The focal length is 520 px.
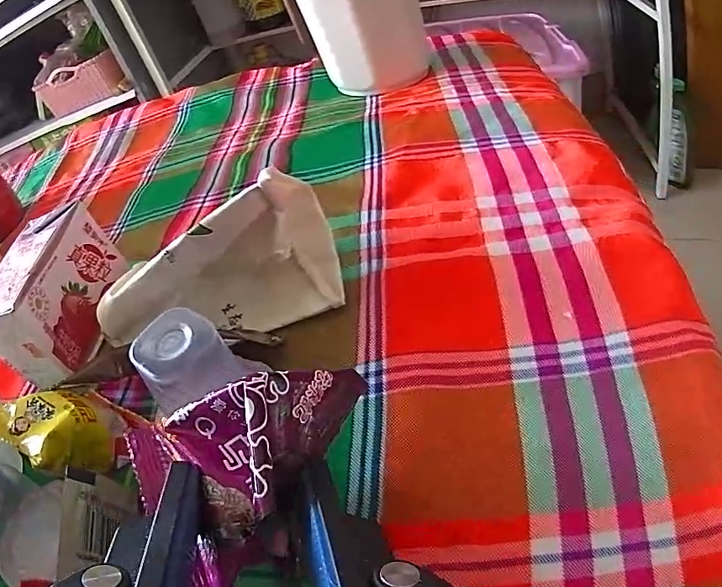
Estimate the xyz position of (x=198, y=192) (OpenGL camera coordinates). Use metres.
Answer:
(-0.094, 0.062, -0.294)

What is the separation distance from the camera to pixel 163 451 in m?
0.11

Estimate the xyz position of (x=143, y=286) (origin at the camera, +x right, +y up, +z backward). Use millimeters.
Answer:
(-75, 3, -168)

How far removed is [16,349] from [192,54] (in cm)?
109.6

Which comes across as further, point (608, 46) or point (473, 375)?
point (608, 46)

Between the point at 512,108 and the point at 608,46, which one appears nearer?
the point at 512,108

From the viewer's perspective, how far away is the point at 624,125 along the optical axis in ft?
3.78

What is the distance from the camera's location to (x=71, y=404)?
0.15 metres

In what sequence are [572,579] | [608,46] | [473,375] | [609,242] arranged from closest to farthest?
[572,579] → [473,375] → [609,242] → [608,46]

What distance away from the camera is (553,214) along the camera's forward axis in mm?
205

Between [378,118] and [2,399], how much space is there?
0.26 m

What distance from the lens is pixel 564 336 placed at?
0.16 meters

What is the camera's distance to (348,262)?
0.689 feet

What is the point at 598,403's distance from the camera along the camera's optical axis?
0.14 m

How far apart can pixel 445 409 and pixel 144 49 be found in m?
1.00

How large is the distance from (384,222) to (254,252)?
0.07 m

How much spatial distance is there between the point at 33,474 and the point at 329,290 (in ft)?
0.40

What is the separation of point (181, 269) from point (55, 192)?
0.962 ft

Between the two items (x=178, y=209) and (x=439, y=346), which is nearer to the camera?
(x=439, y=346)

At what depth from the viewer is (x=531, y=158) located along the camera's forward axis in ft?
0.79

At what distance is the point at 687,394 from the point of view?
5.34 inches

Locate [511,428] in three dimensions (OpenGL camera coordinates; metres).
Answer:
(0.045, -0.038, -0.145)

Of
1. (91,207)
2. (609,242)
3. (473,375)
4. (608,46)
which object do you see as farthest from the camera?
(608,46)
